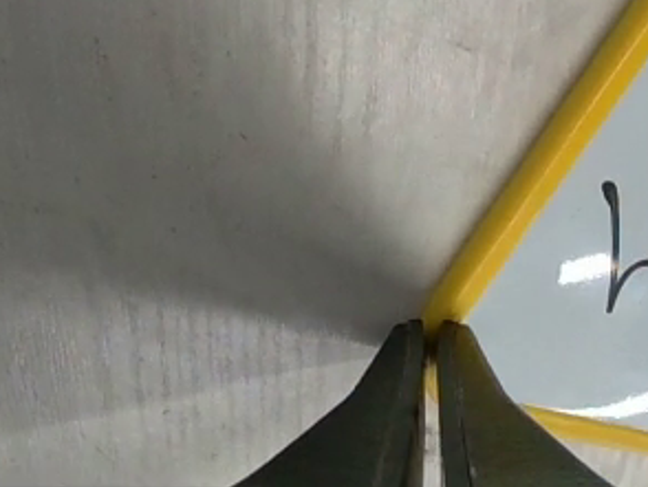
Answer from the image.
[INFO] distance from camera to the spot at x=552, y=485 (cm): 8
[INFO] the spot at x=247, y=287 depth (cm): 13
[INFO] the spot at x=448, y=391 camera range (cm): 11
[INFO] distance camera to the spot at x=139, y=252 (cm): 12
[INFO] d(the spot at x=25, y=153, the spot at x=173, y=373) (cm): 4
